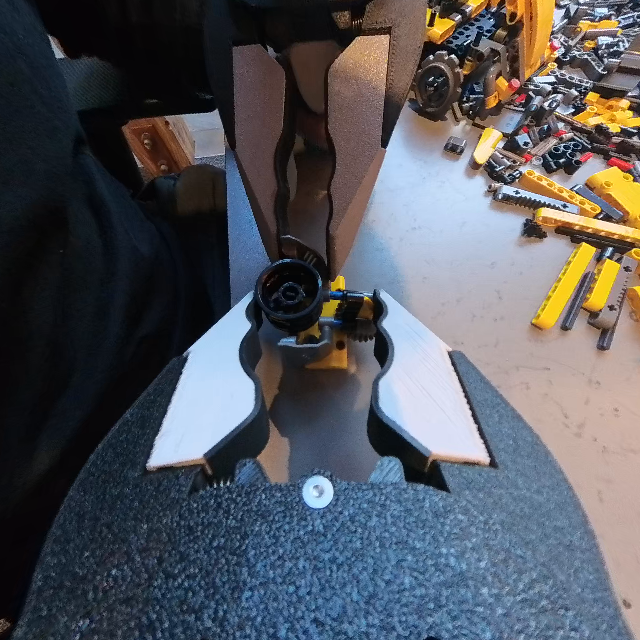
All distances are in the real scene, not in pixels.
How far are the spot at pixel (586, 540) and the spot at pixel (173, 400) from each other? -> About 94 millimeters apart.
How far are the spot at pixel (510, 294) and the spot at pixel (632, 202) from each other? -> About 113 millimeters apart.
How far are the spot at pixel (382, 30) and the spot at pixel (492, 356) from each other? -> About 168 millimeters apart.
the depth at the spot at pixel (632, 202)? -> It's about 185 millimeters away.
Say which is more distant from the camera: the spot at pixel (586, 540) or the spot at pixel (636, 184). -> My answer is the spot at pixel (636, 184).
